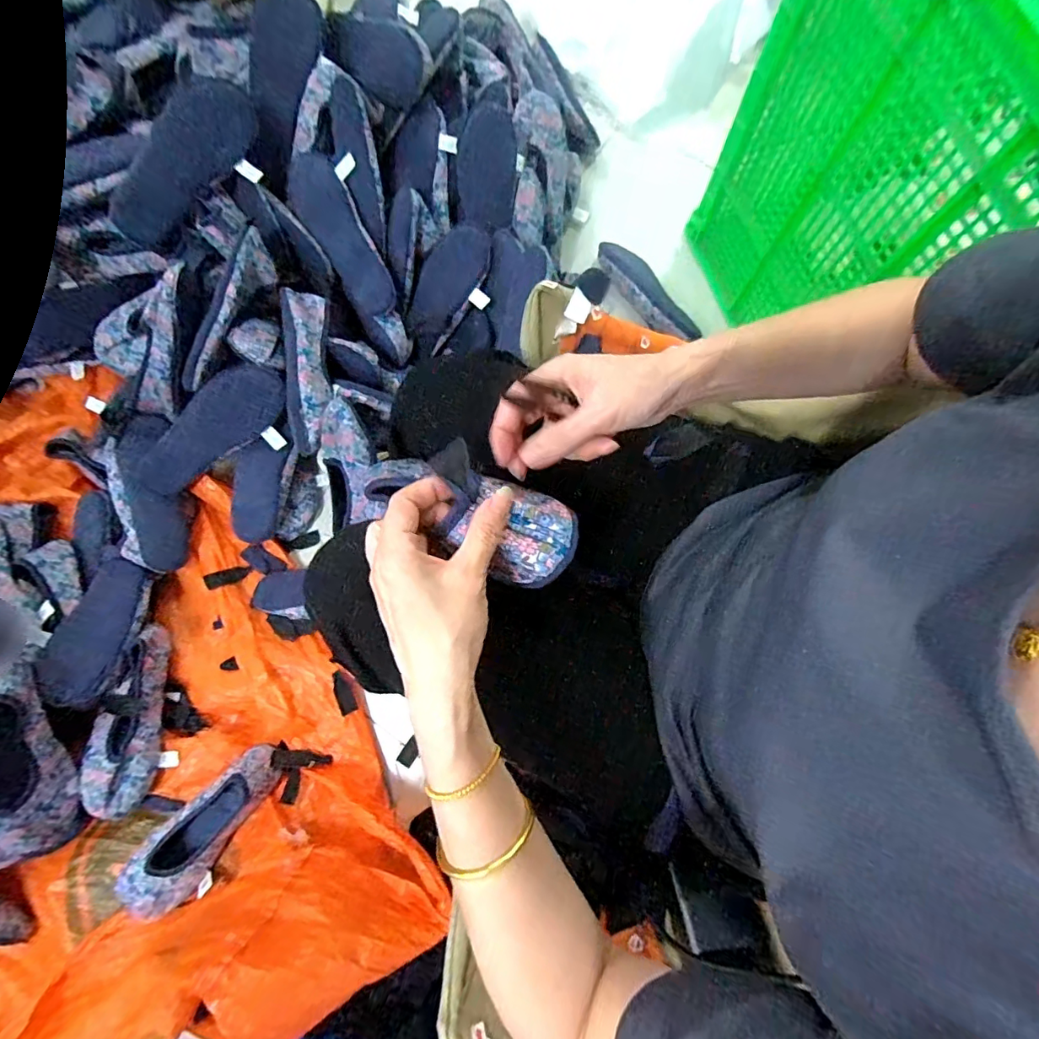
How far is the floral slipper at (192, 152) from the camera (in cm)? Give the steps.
Opposite edges: (234, 84), (134, 242)
True size parallel to the image plane: about 27.8 cm
Apparent size = sqrt((234 - 134)^2 + (242 - 84)^2) = 187 px
Focal length: about 500 px
Depth = focal length * true size / apparent size = 500 * 27.8 / 187 = 74.3 cm
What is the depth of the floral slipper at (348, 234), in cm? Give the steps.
Opposite edges: (294, 159), (390, 311)
True size parallel to the image plane: about 28.7 cm
Apparent size = sqrt((390 - 294)^2 + (311 - 159)^2) = 180 px
Depth = focal length * true size / apparent size = 500 * 28.7 / 180 = 79.7 cm
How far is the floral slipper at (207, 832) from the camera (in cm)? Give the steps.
Opposite edges: (273, 747), (129, 915)
True size parallel to the image plane: about 30.7 cm
Apparent size = sqrt((273 - 129)^2 + (915 - 747)^2) = 221 px
Depth = focal length * true size / apparent size = 500 * 30.7 / 221 = 69.5 cm
